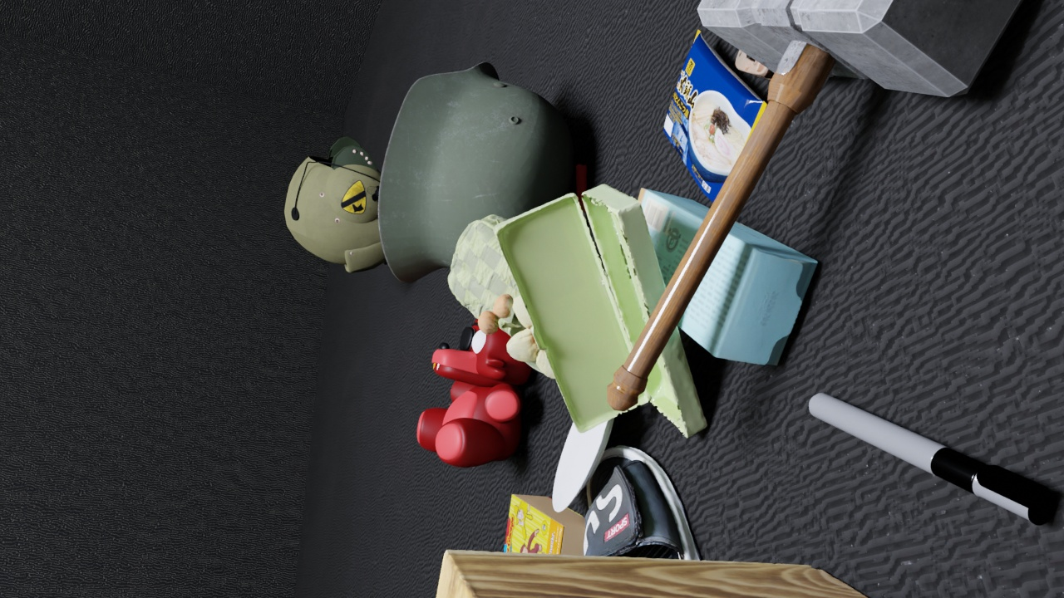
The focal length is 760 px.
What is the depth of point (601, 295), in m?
0.50
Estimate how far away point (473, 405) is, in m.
0.82
